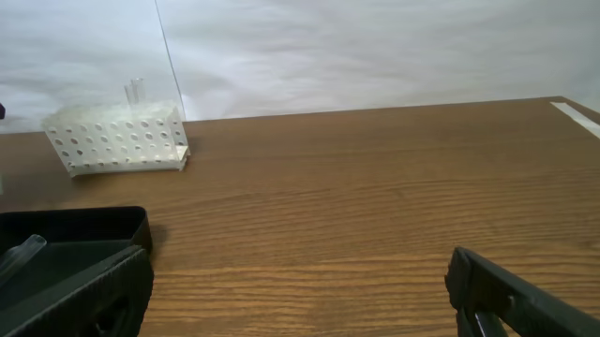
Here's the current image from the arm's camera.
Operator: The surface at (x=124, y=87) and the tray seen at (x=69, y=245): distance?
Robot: 35.4 centimetres.
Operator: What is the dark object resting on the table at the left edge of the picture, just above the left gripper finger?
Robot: A black open tray
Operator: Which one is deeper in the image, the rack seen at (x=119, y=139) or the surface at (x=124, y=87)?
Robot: The surface at (x=124, y=87).
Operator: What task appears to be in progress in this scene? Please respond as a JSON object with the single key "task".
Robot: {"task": "transferring clear tubes between a black tray and a rack"}
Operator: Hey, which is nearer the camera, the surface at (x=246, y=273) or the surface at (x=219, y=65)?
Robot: The surface at (x=246, y=273).
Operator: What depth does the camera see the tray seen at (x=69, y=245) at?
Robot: 34.7 centimetres.
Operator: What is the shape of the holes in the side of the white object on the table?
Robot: Round
